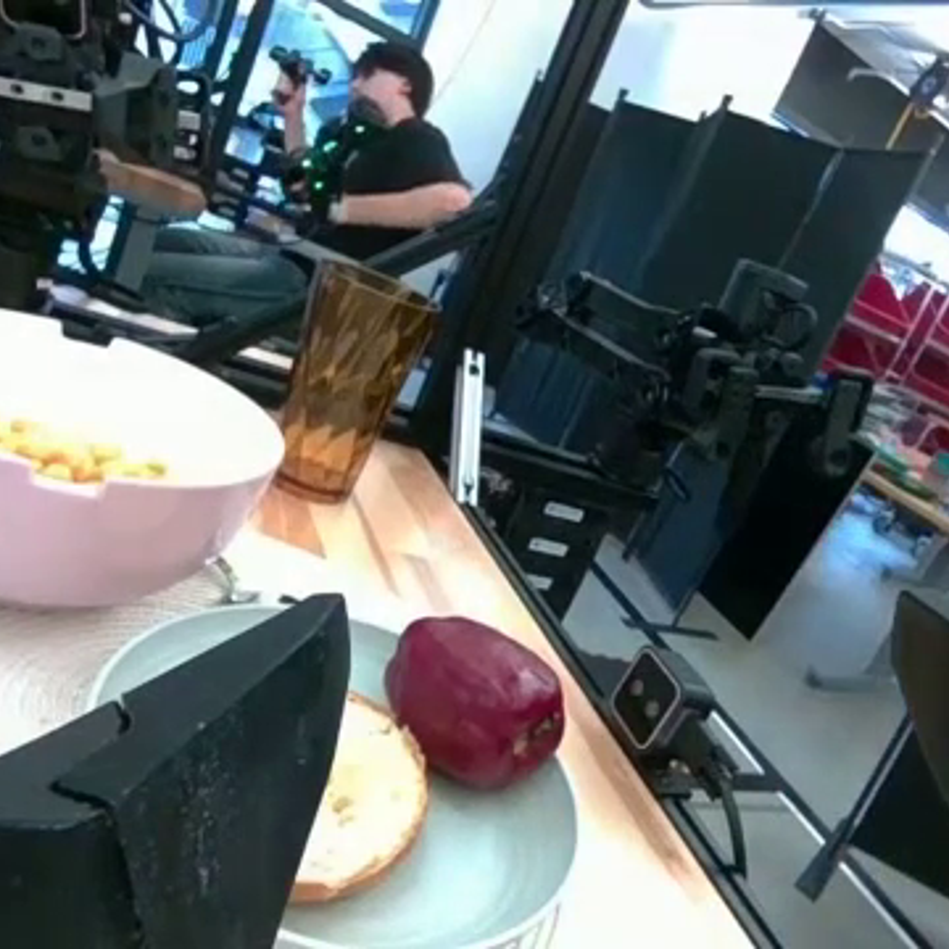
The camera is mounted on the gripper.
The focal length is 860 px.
I want to touch the bread slice. How should I move, in my own frame?
0.073 m left, then 0.159 m down, then 0.148 m forward
How far are the gripper fingertips from the bowl @ (x=38, y=541)?
Around 0.286 m
How far are the fingers' ends from the plate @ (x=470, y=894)?
Around 0.251 m
